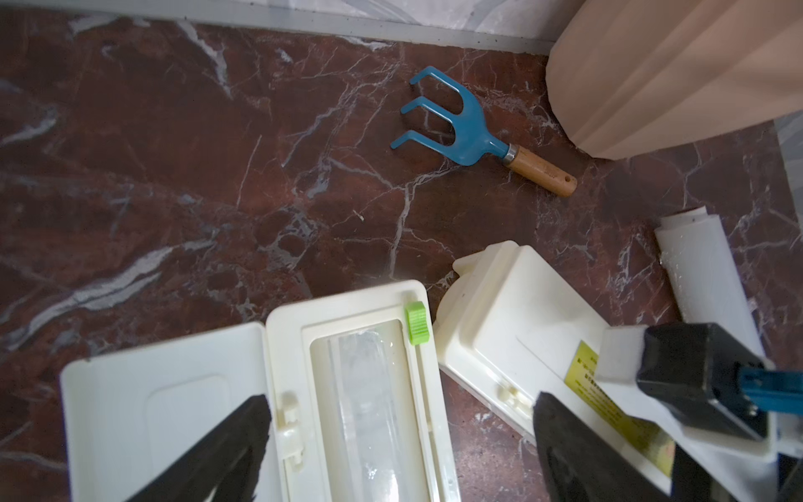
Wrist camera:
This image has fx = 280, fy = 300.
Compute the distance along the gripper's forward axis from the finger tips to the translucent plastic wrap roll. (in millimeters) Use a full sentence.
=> Only counting the approach direction, the translucent plastic wrap roll is forward of the fingertip plane by 208 mm.
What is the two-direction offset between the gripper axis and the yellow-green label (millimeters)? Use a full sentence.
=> Centering the claw on the yellow-green label means moving it 180 mm right and 117 mm down.
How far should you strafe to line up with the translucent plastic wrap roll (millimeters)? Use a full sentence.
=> With respect to the gripper tips, the lateral displacement of the translucent plastic wrap roll is 330 mm right.
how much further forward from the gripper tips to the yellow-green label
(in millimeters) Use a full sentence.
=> Moving straight along its axis, the tool tip reaches the level of the yellow-green label after 57 mm.
